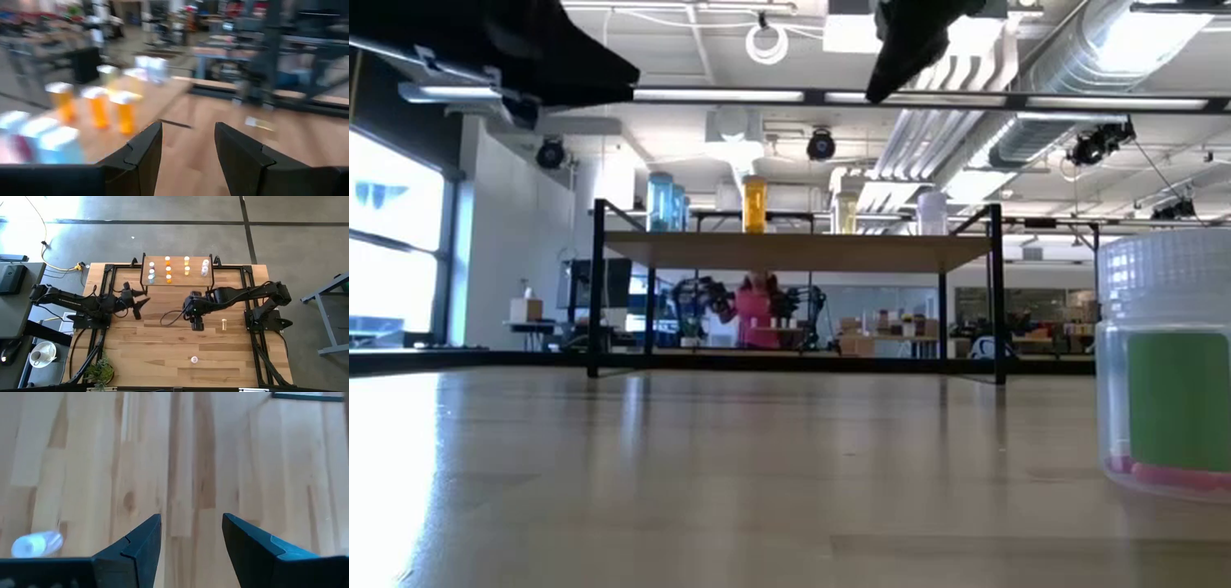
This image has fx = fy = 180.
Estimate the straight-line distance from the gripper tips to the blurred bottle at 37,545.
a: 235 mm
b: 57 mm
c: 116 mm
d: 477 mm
a
